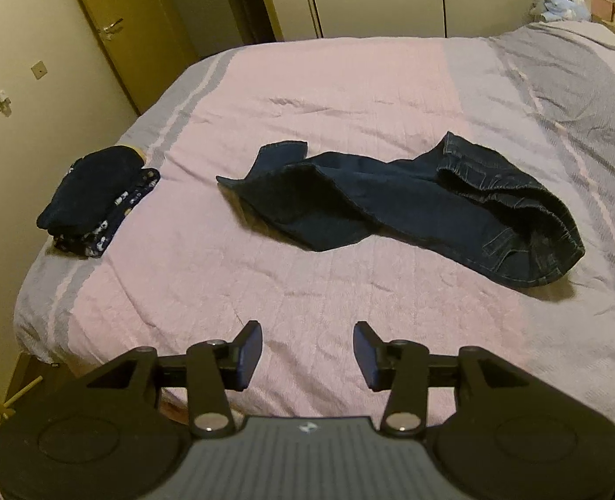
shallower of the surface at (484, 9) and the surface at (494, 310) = The surface at (494, 310).
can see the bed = Yes.
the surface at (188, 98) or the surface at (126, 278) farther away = The surface at (188, 98).
